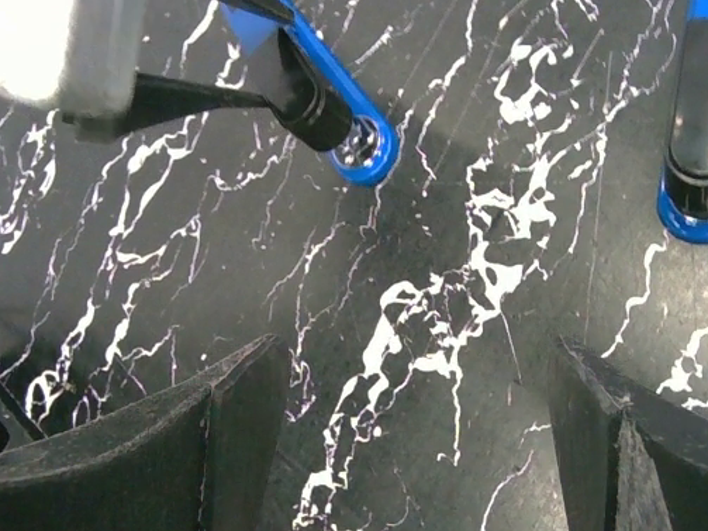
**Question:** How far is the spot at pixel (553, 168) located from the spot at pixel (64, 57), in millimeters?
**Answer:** 203 millimeters

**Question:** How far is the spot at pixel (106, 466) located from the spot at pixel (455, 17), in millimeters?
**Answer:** 295 millimeters

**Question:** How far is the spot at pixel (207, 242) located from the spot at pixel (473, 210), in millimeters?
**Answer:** 168 millimeters

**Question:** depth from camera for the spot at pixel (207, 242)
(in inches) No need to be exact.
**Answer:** 15 inches

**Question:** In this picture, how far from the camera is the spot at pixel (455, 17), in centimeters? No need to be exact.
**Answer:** 32 centimeters

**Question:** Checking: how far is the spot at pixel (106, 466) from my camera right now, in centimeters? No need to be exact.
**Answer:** 8 centimeters

